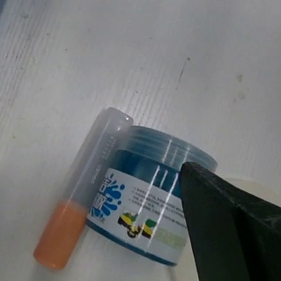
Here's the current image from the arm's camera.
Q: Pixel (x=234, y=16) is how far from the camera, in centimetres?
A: 30 cm from the camera.
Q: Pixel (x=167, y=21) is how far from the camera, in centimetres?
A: 28 cm from the camera.
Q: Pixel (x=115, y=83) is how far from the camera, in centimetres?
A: 26 cm from the camera.
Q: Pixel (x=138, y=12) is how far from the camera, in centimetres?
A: 27 cm from the camera.
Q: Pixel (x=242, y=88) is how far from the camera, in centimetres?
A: 30 cm from the camera.
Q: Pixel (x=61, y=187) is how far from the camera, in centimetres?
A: 24 cm from the camera.
